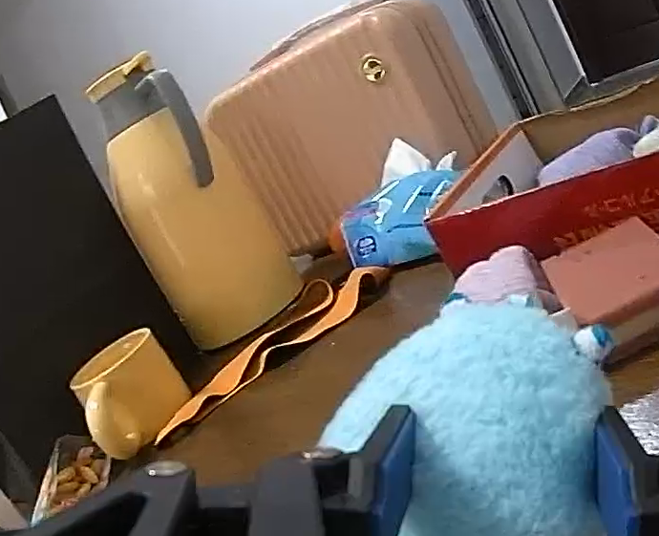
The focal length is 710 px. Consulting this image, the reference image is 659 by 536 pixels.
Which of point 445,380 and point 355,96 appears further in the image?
point 355,96

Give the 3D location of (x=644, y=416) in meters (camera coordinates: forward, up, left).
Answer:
(0.298, -0.069, -0.142)

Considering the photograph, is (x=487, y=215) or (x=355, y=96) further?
(x=355, y=96)

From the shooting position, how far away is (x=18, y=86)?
4337 millimetres

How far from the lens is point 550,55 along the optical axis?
14.218 ft

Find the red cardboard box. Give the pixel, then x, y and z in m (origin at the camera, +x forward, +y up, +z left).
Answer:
(653, 179), at (0.397, 0.055, -0.195)

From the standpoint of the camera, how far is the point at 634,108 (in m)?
0.588

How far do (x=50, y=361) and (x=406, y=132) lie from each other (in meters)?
0.433

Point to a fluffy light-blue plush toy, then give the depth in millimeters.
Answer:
(491, 474), 120 millimeters

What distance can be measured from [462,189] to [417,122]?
197mm

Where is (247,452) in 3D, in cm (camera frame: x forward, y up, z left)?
(49.4, -12.9, 6.1)

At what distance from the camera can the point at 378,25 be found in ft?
2.310

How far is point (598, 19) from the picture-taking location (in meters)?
4.433

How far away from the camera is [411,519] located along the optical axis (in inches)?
4.92

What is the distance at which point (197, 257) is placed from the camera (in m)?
0.726

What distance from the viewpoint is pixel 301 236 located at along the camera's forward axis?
0.874 m

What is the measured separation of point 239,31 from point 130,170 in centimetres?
278.8

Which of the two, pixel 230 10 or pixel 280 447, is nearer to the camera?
pixel 280 447

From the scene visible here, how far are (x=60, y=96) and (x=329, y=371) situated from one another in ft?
13.609
